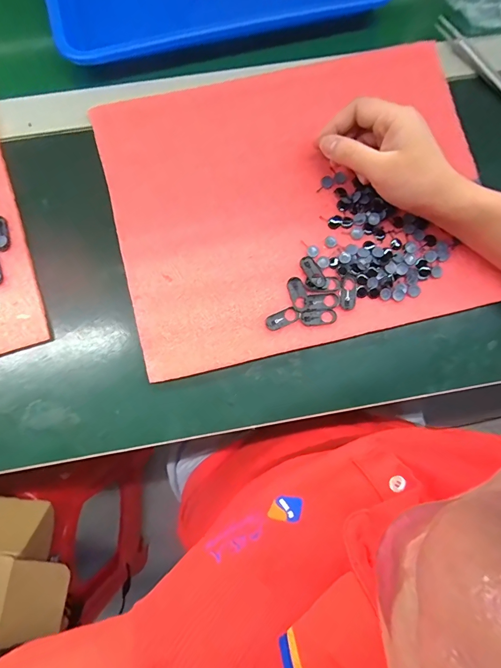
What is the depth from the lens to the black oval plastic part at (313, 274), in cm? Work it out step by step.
Edges: (303, 257), (321, 289)
Physical size across the line of sight ≈ 3.2 cm
Apparent size = √((321 - 303)² + (289 - 257)²) = 37 px
Focal length ≈ 370 px
Depth = focal length · physical size / apparent size = 370 · 3.2 / 37 = 32.0 cm
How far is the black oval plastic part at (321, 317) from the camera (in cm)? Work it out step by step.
Edges: (300, 319), (337, 316)
Physical size across the line of sight ≈ 3.3 cm
Apparent size = √((337 - 300)² + (319 - 316)²) = 37 px
Depth = focal length · physical size / apparent size = 370 · 3.3 / 37 = 33.0 cm
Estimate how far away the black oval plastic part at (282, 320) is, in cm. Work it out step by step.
Edges: (266, 326), (299, 311)
Physical size across the line of sight ≈ 3.2 cm
Apparent size = √((299 - 266)² + (326 - 311)²) = 36 px
Depth = focal length · physical size / apparent size = 370 · 3.2 / 36 = 32.9 cm
